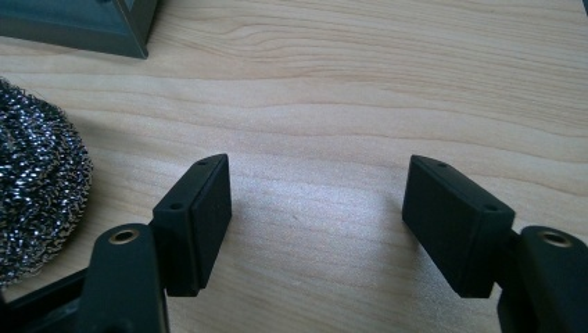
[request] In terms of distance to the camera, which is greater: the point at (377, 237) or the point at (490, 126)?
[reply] The point at (490, 126)
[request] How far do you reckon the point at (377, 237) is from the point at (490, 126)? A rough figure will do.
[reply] 7 cm
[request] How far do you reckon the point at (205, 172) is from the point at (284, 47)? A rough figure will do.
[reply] 9 cm
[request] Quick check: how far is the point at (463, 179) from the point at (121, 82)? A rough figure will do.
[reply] 14 cm
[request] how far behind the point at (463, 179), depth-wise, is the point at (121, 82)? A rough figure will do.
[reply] 6 cm
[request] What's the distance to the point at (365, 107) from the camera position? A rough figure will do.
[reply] 13 cm
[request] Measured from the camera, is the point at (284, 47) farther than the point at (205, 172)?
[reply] Yes
